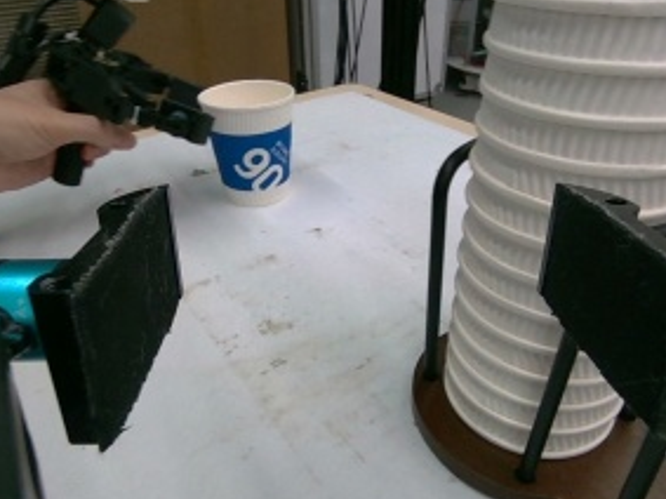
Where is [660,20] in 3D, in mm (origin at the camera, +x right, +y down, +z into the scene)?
(82, -58, 129)

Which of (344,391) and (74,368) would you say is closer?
(74,368)

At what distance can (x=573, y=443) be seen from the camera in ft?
0.704

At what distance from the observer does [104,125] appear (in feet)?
1.191

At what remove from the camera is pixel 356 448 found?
24.0 centimetres

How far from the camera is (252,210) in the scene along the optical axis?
43.9 centimetres

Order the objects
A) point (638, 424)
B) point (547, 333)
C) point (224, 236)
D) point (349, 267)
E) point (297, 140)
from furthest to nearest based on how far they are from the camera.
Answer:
point (297, 140) > point (224, 236) > point (349, 267) > point (638, 424) > point (547, 333)

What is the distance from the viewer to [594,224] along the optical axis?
3.72 inches

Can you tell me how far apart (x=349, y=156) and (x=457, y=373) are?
339 millimetres

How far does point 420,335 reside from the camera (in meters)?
0.303

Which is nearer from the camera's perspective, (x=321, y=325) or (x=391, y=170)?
(x=321, y=325)

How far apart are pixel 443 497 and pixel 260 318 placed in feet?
0.494

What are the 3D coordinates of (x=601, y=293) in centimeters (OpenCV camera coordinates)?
(4.8, 0.8, 9.3)

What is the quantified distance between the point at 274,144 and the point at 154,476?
26.6 cm

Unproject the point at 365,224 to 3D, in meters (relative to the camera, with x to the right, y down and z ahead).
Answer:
(0.026, -0.020, 0.414)

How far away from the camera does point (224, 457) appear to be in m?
0.237

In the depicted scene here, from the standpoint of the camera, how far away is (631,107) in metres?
0.141

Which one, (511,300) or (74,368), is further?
(511,300)

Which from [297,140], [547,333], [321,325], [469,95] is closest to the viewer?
[547,333]

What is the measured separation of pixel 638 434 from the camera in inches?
9.02

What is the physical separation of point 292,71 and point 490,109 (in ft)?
6.679

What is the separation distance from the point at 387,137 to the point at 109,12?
311mm

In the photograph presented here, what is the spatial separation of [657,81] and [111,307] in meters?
0.144
